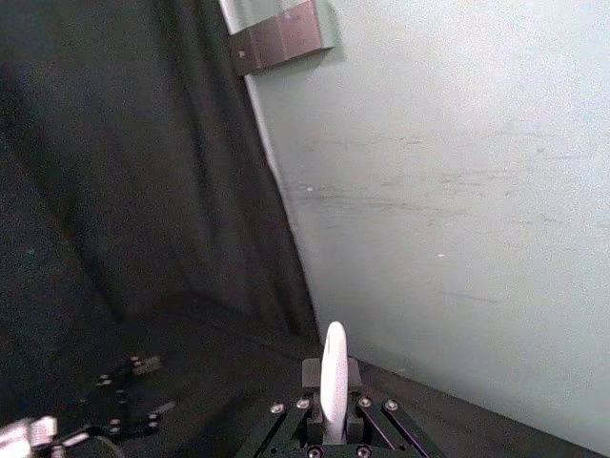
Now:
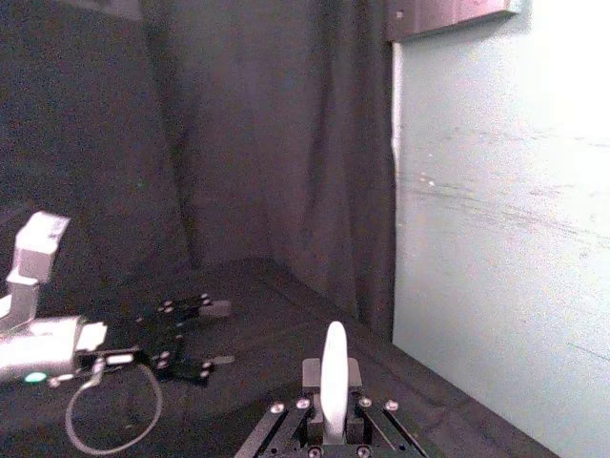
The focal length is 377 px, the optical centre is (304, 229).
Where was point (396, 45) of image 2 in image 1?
[248, 78]
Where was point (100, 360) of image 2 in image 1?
[58, 447]
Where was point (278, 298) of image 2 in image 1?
[205, 328]
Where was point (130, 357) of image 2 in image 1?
[84, 435]
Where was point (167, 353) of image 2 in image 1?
[117, 420]
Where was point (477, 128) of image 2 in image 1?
[331, 139]
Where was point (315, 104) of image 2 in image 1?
[190, 145]
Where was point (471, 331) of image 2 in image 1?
[373, 301]
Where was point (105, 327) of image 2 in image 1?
[54, 419]
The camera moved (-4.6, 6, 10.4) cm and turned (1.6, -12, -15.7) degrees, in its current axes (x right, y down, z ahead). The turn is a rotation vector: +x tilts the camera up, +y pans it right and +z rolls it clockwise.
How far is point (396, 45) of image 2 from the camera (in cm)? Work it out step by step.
Same point in image 1: (248, 78)
Lens distortion: small
With the camera's turn undone = (248, 78) rotated by (-1.6, 12, 15.7) degrees = (368, 91)
Disparity in y = 91 − 45 = 46 px
Pixels from centre = 91 − 229 = -138 px
Depth = (focal length × move down − pixels from centre × move ahead) / disparity = (377 × 6 − (-138) × 10.4) / 46 = (2262 − (-1435.2)) / 46 = 3697.2 / 46 = 80.4 cm
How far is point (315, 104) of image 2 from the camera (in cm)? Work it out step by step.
Same point in image 1: (190, 145)
Lens distortion: small
With the camera's turn undone = (190, 145) rotated by (-1.6, 12, 15.7) degrees = (296, 142)
Disparity in y = 142 − 104 = 38 px
Pixels from centre = 142 − 229 = -87 px
Depth = (focal length × move down − pixels from centre × move ahead) / disparity = (377 × 6 − (-87) × 10.4) / 38 = (2262 − (-904.8)) / 38 = 3166.8 / 38 = 83.3 cm
